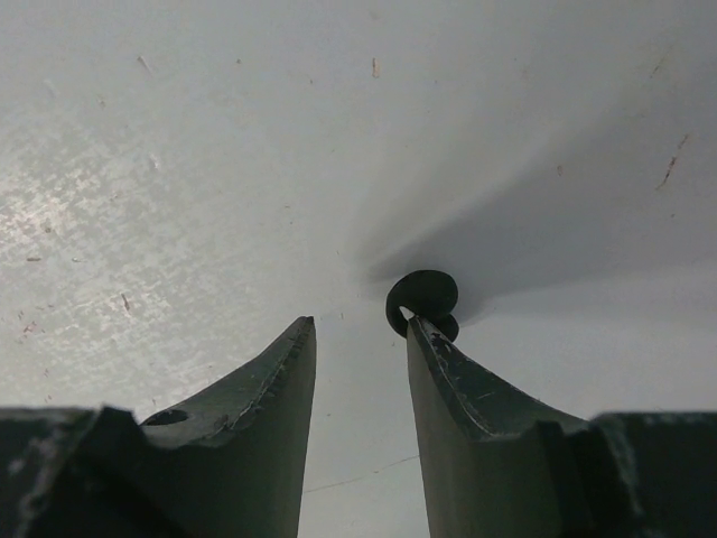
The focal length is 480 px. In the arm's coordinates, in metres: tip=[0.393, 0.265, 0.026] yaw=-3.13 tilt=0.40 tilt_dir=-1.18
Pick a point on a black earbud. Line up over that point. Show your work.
Black earbud: pixel (424, 298)
Going straight down, the gripper lands at: (368, 302)
Gap right in the picture ≈ 0.019 m
Gap up in the picture ≈ 0.005 m
Picture right, in the arm's axes = (cos(yaw), sin(yaw)) = (cos(-3.13), sin(-3.13)) = (-1.000, -0.012)
Picture up, in the arm's axes = (-sin(yaw), cos(yaw)) = (0.012, -1.000)
Move = gap right × picture right + gap up × picture up = 0.019 × (-1.000, -0.012) + 0.005 × (0.012, -1.000) = (-0.019, -0.005) m
New position = tip + move = (0.393, 0.265) + (-0.019, -0.005) = (0.374, 0.260) m
Length of the move = √((-0.019)² + (-0.005)²) = 0.01965 m
Lined up to begin with (within 0.02 m)? 0.01965 < 0.02, so yes
